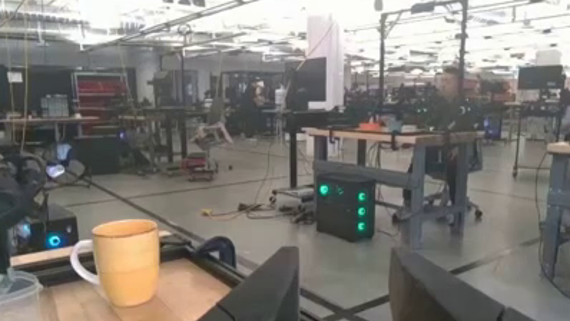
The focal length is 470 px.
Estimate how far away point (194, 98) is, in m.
5.404
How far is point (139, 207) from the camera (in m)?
4.305
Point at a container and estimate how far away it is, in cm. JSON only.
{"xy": [0, 317], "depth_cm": 52.5}
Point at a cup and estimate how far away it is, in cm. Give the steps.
Position in the image: (123, 244)
Edges: (115, 222), (115, 304)
Span in pixels = 304 - 222 = 82 px
True span: about 11.0 cm
Distance from the camera = focal length * true span / span in pixels = 470 * 11.0 / 82 = 63.0 cm
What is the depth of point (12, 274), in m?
0.568
